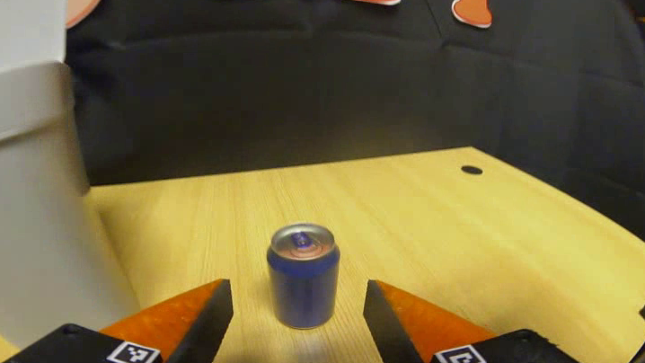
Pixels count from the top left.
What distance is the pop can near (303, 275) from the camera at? 20.7 centimetres
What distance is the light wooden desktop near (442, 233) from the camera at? 39.7 centimetres
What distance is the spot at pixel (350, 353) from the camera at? 21.9 centimetres
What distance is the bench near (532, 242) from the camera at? 34.2 centimetres
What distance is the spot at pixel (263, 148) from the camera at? 60.4 centimetres
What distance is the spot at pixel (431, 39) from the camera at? 51.3 centimetres
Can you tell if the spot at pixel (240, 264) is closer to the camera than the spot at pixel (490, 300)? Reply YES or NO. NO
